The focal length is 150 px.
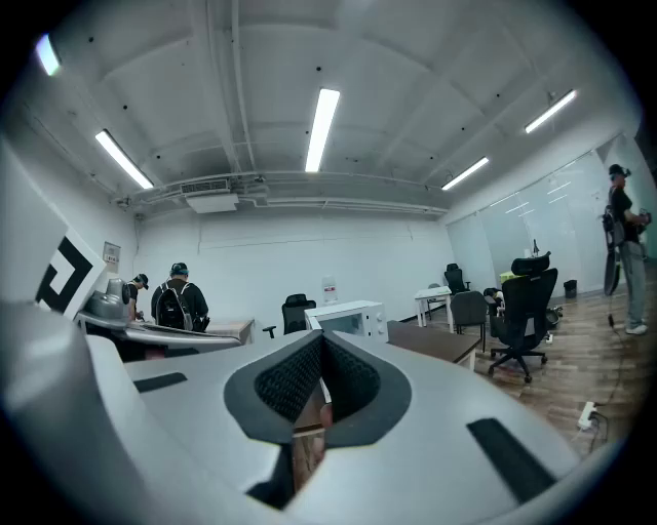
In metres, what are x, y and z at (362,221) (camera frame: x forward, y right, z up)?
(3.595, 0.879, 0.851)

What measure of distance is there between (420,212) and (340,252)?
2545mm

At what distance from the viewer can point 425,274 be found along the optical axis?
12.095 feet

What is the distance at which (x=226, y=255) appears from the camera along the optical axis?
107.25 inches

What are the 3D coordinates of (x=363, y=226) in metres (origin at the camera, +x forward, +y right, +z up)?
(3.572, 0.896, 0.746)

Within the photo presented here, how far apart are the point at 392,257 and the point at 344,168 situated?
93.16 inches

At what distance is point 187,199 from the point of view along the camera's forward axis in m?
2.08

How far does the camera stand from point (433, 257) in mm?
3891

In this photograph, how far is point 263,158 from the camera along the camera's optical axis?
2.55 meters

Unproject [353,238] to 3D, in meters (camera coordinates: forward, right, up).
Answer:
(3.425, 0.619, 0.431)

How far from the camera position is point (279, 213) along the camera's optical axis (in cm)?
317.4

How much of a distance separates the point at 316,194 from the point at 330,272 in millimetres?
1668

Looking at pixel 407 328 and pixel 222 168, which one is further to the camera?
pixel 222 168

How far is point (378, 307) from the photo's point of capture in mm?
869

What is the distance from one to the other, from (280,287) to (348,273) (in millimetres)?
1391

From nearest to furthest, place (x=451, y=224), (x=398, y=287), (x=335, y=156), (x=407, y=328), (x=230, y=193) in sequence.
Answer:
(x=407, y=328) < (x=230, y=193) < (x=335, y=156) < (x=398, y=287) < (x=451, y=224)

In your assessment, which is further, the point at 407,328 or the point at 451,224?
the point at 451,224

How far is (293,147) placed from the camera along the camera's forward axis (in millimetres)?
2441

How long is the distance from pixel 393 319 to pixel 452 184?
3303 millimetres

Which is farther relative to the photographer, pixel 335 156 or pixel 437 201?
pixel 437 201

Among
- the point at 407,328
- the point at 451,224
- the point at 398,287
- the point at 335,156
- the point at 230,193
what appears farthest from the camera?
the point at 451,224

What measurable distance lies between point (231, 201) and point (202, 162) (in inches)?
36.83

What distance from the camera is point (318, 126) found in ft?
4.61
